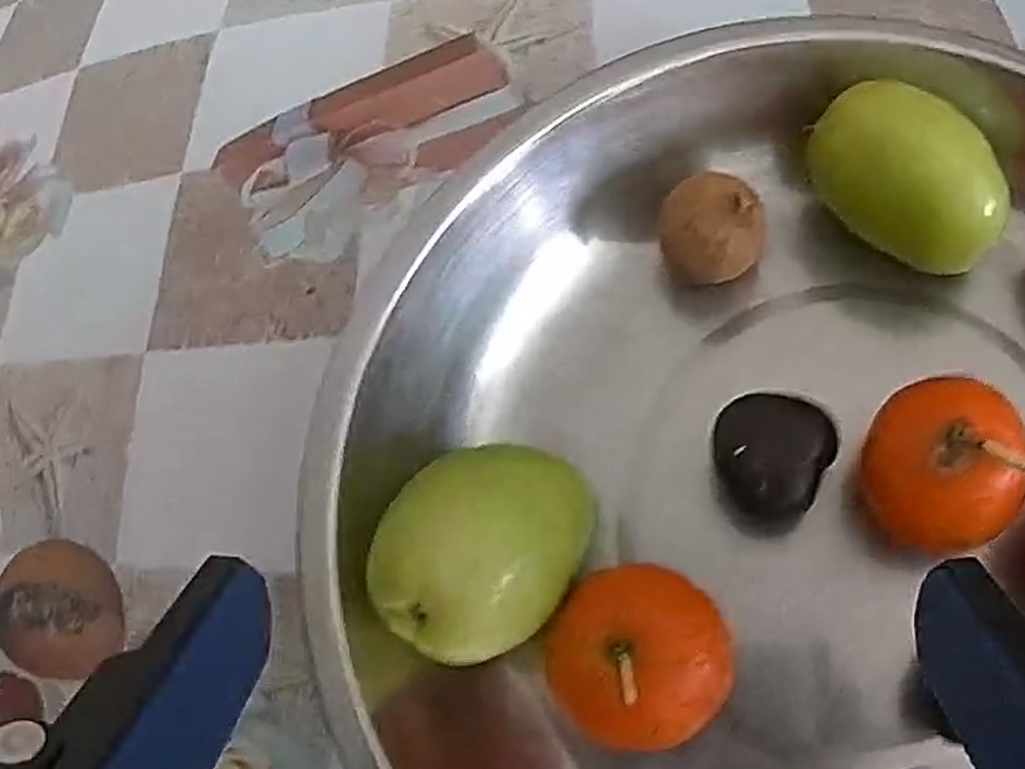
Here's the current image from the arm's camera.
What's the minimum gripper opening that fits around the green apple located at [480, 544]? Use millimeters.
About 36 millimeters across.
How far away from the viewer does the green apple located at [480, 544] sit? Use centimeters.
Close to 14.5 centimeters.
